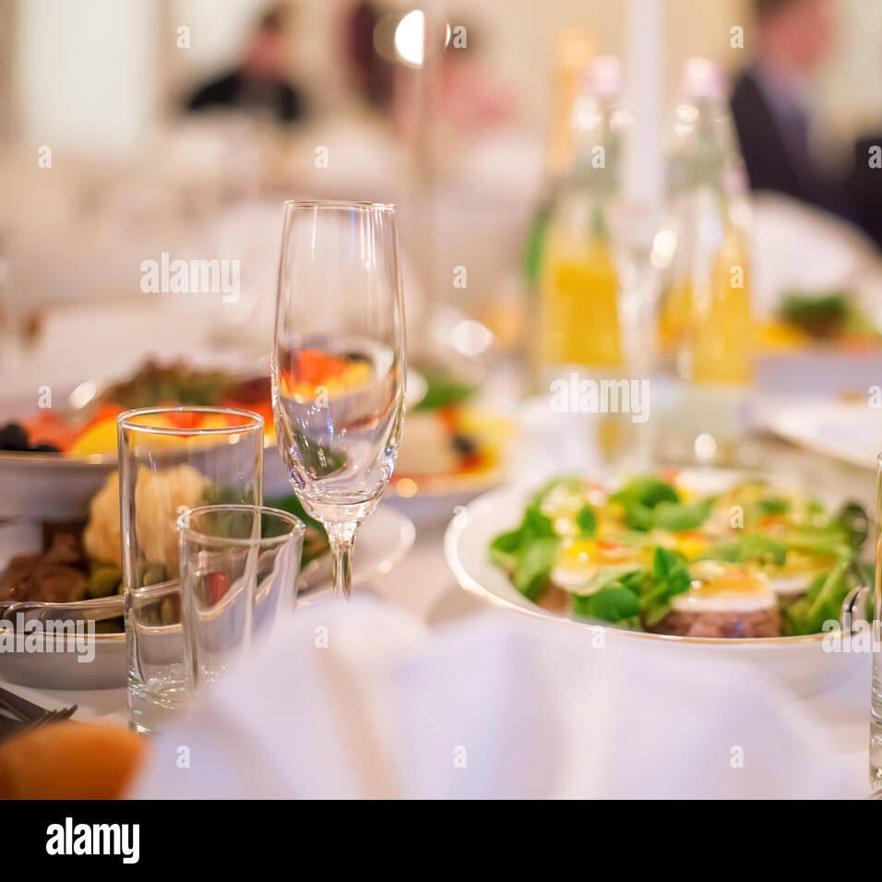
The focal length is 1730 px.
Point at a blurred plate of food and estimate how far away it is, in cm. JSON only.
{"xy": [675, 563], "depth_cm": 80.9}
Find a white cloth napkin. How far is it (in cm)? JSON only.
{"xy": [484, 718], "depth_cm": 61.0}
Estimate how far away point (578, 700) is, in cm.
61.8
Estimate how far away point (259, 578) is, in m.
0.71
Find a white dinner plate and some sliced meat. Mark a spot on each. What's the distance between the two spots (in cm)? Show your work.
White dinner plate: pixel (499, 591), depth ≈ 85.1 cm
Sliced meat: pixel (721, 625), depth ≈ 80.5 cm
Gap in the image plane ≈ 10.7 cm
Depth gap = 85.1 − 80.5 = 4.6 cm
Straight-line distance = √(gap in the image plane² + depth gap²) = √(10.7² + 4.6²) = 11.6 cm
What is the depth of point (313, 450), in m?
0.76
